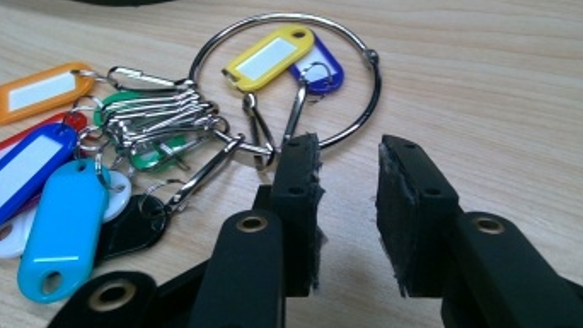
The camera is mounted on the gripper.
> If a reach ended at the yellow tag at pixel 285,46 instead of the blue tag at pixel 57,262, which way must the arm go to fix it, left or right?
A. right
B. left
B.
> If this photo were mirrored left to right, would the blue tag at pixel 57,262 end up on the left half?
A. yes
B. no
B.
> Starting a slow downward pan at the top of the picture, which would a viewer see before the other: the blue tag at pixel 57,262 or the yellow tag at pixel 285,46?
A. the yellow tag
B. the blue tag
A.
> If depth keying removed only the more distant of the yellow tag at pixel 285,46 and the blue tag at pixel 57,262, would the blue tag at pixel 57,262 stay in the picture?
A. no
B. yes
B.
